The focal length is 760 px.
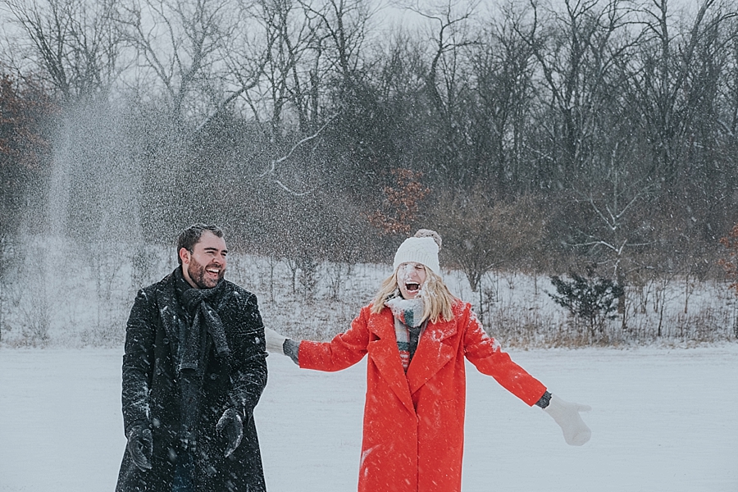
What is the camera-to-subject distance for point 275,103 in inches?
912

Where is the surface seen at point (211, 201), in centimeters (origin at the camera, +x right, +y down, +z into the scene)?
(-400, -114, 1930)

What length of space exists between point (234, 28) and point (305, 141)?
449 centimetres

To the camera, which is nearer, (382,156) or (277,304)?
(277,304)

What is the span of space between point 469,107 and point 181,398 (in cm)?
2342

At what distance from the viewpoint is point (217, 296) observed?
9.68 feet

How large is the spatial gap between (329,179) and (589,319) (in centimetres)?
898

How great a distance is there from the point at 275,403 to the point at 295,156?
13.7 m

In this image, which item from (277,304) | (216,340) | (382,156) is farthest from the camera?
(382,156)

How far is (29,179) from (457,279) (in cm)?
1070

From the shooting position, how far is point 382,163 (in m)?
22.1

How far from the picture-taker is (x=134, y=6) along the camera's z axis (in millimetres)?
22484

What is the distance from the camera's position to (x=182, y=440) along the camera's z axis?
2.79m

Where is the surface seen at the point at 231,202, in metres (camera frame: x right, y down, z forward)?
(-3.57, -1.12, 19.69)

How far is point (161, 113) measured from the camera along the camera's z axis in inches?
823

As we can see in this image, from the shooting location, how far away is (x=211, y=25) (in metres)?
22.8

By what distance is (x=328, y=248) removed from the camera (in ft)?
62.5

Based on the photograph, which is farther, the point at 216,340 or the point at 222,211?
the point at 222,211

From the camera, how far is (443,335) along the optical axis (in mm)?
3154

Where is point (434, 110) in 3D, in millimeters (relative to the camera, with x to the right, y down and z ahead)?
(2172, -4521, 25234)

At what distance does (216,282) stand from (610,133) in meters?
23.3

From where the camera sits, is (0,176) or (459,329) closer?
(459,329)

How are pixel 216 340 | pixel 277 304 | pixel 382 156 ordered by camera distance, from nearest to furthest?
pixel 216 340 → pixel 277 304 → pixel 382 156
